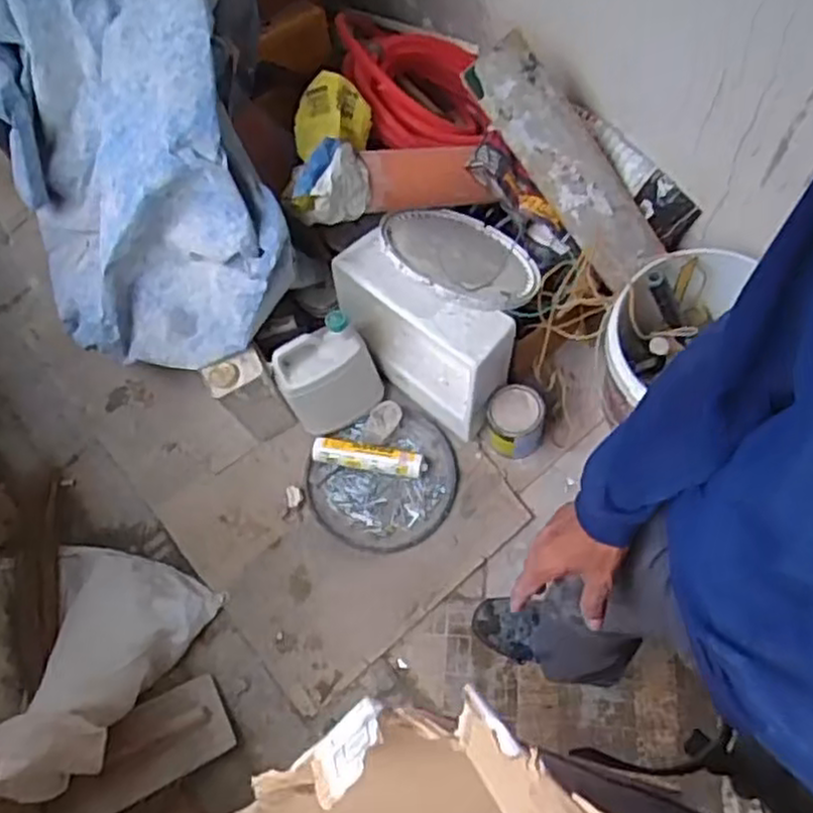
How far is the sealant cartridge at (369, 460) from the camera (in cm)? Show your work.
Edges: (312, 448), (427, 467)
Physical size ~ 23.0 cm
Apparent size = sqrt((427 - 312)**2 + (467 - 448)**2) = 117 px
Focal length ~ 760 px
Distance = focal length * physical size / apparent size = 760 * 23.0 / 117 = 149.4 cm
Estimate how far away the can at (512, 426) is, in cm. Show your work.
Edges: (516, 384), (516, 459)
Physical size ~ 14.4 cm
Apparent size = 459 - 384 = 75 px
Distance = focal length * physical size / apparent size = 760 * 14.4 / 75 = 145.9 cm
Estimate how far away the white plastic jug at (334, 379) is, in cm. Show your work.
Edges: (300, 335), (356, 420)
Physical size ~ 19.6 cm
Apparent size = sqrt((356 - 300)**2 + (420 - 335)**2) = 102 px
Distance = focal length * physical size / apparent size = 760 * 19.6 / 102 = 146.0 cm
